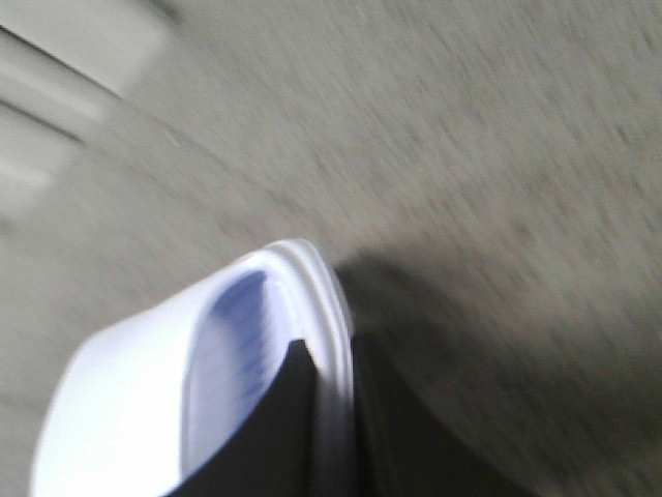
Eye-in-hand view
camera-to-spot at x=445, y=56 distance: 25 cm.
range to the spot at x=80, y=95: 50 cm.
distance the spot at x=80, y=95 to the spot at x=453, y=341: 46 cm.
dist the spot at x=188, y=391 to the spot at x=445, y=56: 19 cm.
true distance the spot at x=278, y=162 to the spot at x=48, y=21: 28 cm.
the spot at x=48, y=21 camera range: 43 cm.
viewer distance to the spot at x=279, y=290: 16 cm.
